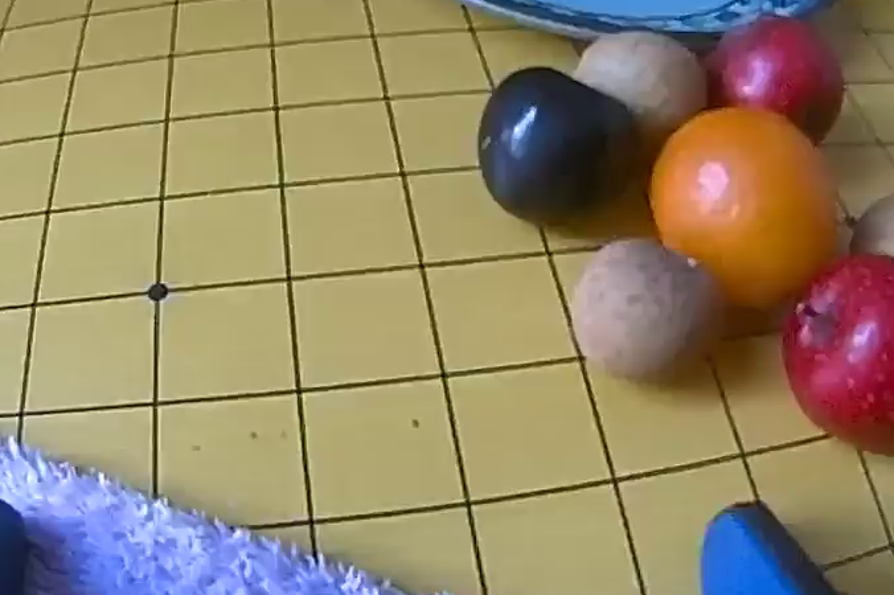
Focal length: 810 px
- the dark fruit near (554, 144) to the orange near (745, 198) straight line: 3 cm
- width of the dark fruit near (554, 144): 3 cm
- depth reading for the orange near (745, 198): 12 cm
- depth to the dark fruit near (554, 144): 13 cm
